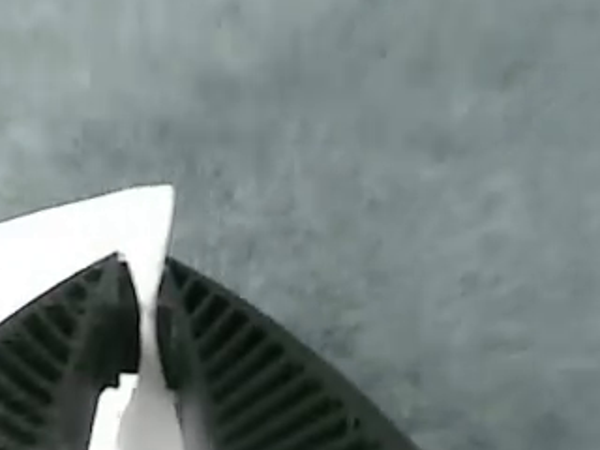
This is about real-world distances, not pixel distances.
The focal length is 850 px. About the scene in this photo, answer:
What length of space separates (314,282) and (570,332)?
0.08m

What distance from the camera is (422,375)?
0.878ft

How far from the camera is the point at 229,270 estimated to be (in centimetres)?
26.6

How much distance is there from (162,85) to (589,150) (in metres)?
0.14

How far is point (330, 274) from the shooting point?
0.27 m

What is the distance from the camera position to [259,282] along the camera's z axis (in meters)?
0.27

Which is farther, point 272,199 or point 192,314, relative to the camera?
point 272,199

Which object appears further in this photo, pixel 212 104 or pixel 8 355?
pixel 212 104

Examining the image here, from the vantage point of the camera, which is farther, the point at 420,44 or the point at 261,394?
the point at 420,44

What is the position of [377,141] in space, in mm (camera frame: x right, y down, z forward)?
(25, -27, 277)

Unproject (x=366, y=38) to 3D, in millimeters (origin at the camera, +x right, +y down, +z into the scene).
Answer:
(22, -61, 281)

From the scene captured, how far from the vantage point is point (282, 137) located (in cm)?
27.4

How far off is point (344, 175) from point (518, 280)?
0.06 meters

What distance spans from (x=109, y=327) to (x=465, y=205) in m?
0.18

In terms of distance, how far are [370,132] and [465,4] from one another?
0.06 m

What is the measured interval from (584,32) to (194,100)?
0.426 feet

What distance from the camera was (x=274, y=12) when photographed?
0.915ft

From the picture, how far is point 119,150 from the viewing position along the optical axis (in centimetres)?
26.7

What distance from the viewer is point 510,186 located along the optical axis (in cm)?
28.0

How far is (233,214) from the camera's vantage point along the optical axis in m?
0.27

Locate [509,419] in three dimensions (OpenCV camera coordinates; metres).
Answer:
(0.061, 0.057, 0.269)
